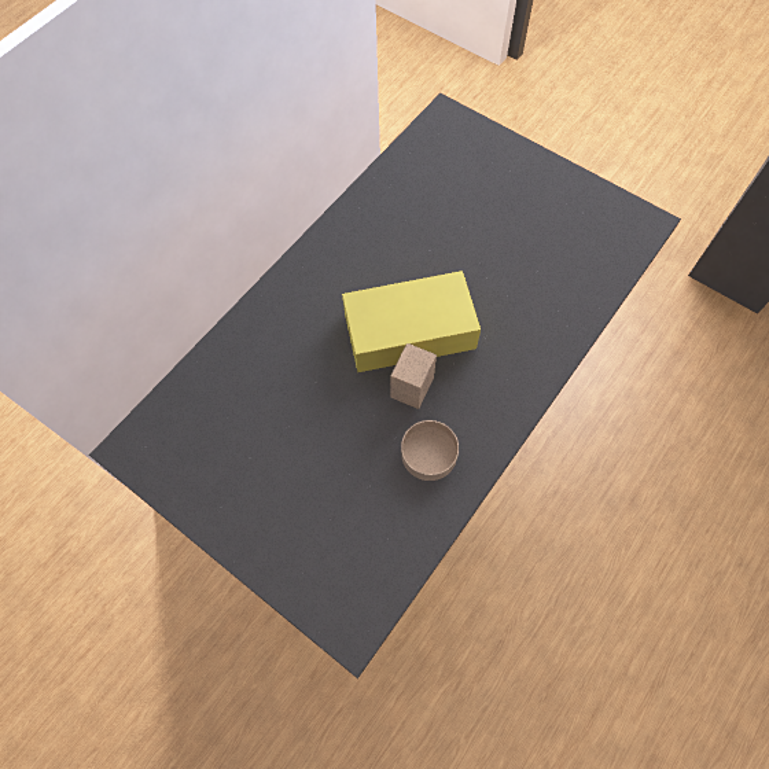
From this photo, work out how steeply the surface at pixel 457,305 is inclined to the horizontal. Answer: 0°.
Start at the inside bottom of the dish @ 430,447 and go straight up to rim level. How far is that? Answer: 2.4 cm.
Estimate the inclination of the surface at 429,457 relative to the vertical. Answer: 90°.
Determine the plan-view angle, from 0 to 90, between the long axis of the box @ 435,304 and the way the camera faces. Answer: 80°.
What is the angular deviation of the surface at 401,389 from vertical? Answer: 0°.
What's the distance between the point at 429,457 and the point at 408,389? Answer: 11.1 cm.
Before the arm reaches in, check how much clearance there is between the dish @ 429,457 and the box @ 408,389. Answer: 3.3 cm.
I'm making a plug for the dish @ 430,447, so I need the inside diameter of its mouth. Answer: 8.4 cm.
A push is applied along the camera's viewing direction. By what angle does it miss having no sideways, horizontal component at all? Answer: 24°.
